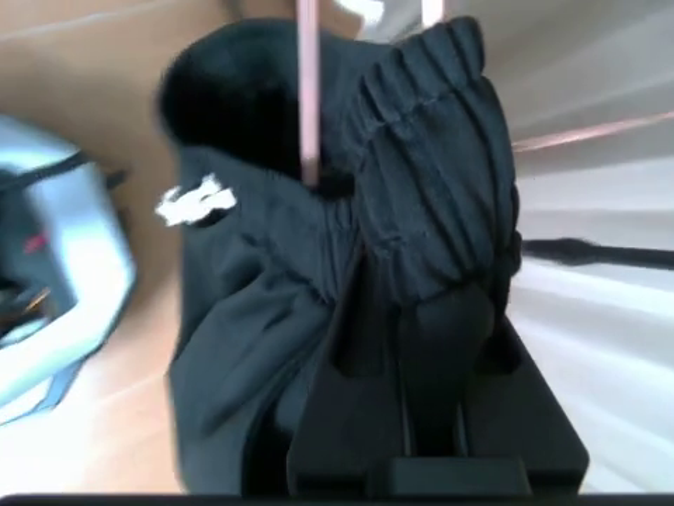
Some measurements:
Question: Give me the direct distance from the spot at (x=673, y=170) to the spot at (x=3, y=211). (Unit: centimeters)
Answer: Taking depth into account, the spot at (x=673, y=170) and the spot at (x=3, y=211) are 115.9 cm apart.

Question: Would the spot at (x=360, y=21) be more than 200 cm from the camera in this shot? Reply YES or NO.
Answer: NO.

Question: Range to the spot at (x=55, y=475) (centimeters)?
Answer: From the lens, the spot at (x=55, y=475) is about 111.6 cm away.

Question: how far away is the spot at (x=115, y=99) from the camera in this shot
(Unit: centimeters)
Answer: The distance from the camera to the spot at (x=115, y=99) is 109.5 cm.

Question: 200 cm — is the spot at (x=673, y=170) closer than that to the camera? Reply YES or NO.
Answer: YES.

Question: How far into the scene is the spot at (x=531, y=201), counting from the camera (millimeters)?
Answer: Relative to the camera, the spot at (x=531, y=201) sits at a depth of 1047 mm.

